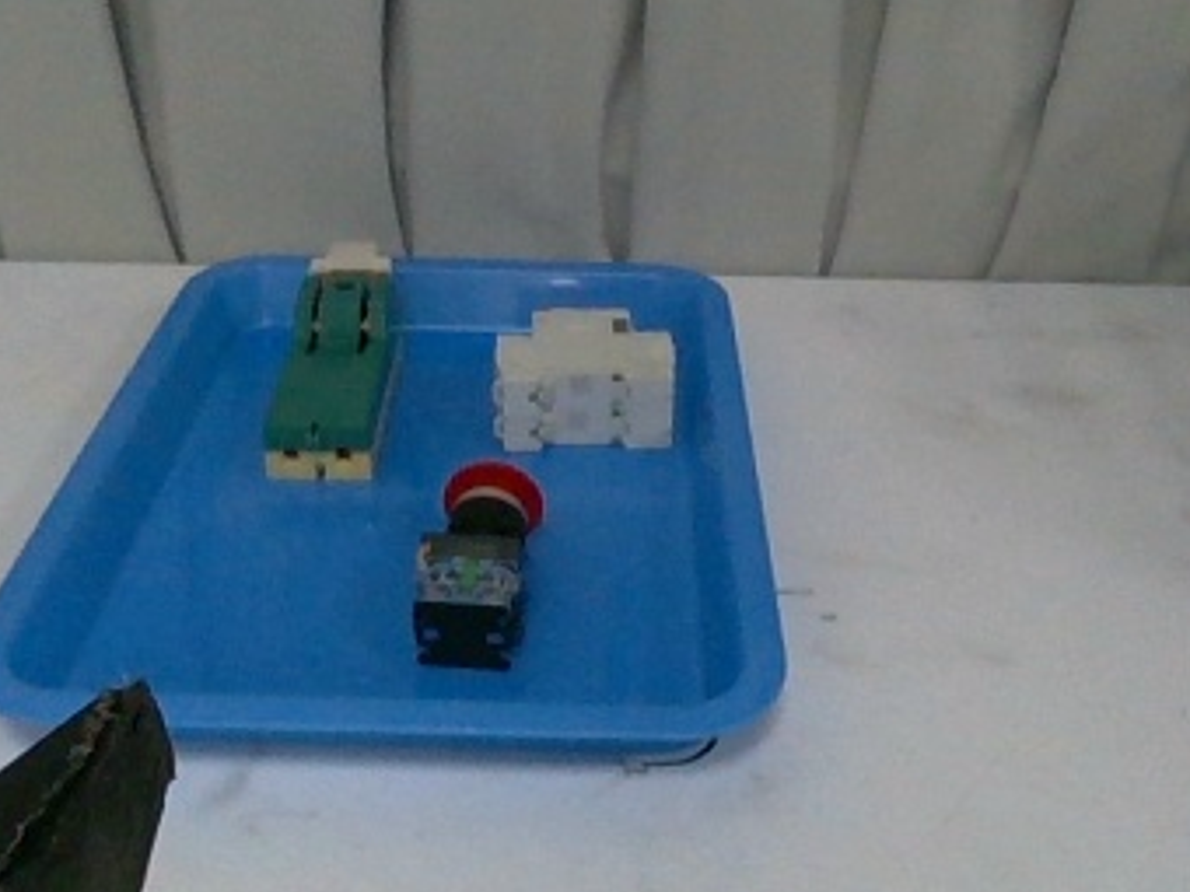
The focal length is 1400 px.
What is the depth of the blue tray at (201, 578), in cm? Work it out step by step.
Actual span ≈ 25.9 cm
Edges: (59, 492), (762, 516)
Span in the image = √((762 - 59)² + (516 - 492)²) = 703 px
Depth = focal length · actual span / span in the image = 1400 · 25.9 / 703 = 51.6 cm
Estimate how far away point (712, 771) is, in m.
0.45
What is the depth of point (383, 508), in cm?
56.1
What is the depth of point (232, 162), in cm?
69.9
